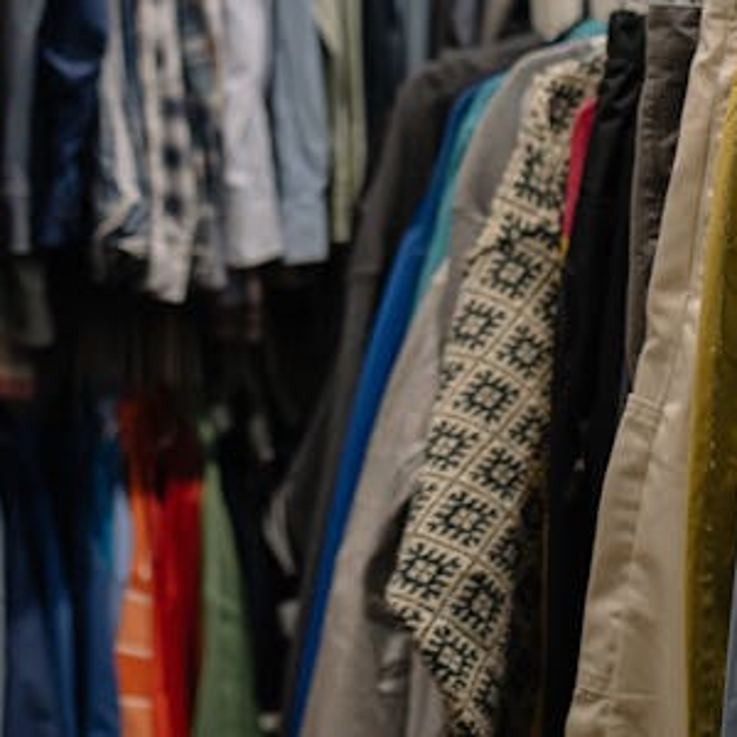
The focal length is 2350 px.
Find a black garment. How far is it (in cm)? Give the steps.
Position in the image: (369, 276)
Opposite edges: (305, 610), (458, 50)
Apparent size = √((458 − 305)² + (610 − 50)²) = 581 px
True size ≈ 55.2 cm
Depth = focal length × true size / apparent size = 2350 × 55.2 / 581 = 223.3 cm
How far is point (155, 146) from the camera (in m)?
2.281
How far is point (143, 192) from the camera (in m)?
2.265
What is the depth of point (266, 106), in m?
2.374
